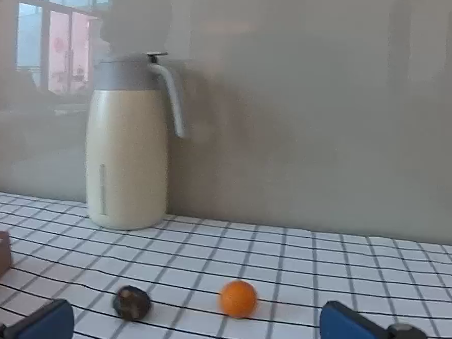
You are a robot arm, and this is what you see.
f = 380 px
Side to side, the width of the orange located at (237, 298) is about four centimetres.
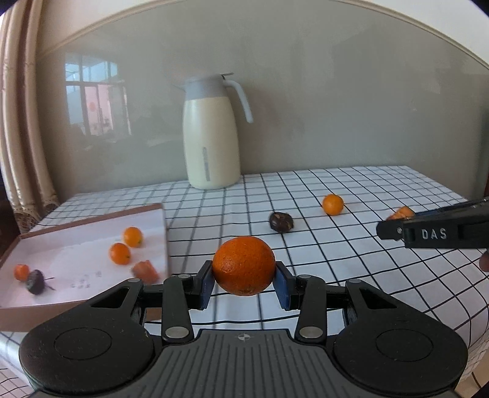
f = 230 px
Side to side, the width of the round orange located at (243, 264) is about four centimetres.
